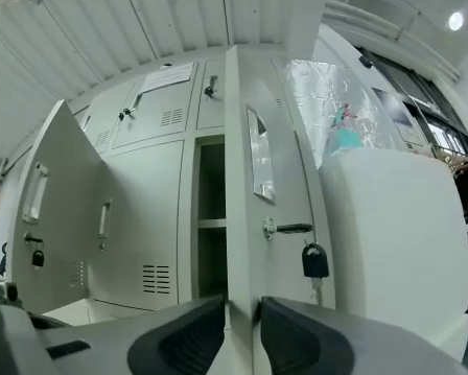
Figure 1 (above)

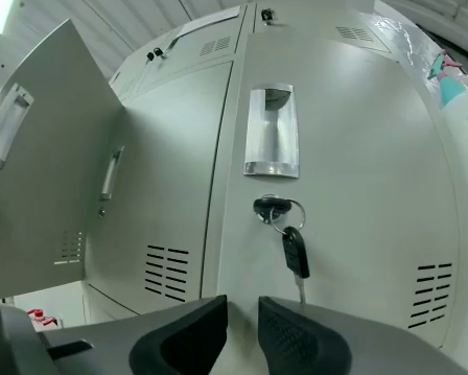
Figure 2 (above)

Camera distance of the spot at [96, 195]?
27.1 cm
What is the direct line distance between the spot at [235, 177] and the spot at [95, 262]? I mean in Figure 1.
46.4 cm
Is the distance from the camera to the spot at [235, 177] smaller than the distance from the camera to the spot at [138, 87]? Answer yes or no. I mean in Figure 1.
Yes
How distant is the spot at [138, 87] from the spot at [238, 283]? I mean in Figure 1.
83.3 cm
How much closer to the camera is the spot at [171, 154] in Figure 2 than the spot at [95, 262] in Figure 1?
9.0 cm
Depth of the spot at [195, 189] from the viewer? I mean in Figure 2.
18.7 cm
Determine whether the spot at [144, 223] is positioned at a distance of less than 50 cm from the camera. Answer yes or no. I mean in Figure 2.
Yes
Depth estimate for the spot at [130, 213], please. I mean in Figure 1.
35.5 cm
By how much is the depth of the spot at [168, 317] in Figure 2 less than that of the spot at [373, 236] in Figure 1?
16.6 cm
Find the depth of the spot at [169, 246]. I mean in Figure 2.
17.3 cm
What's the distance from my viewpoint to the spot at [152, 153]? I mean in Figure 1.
42.2 cm
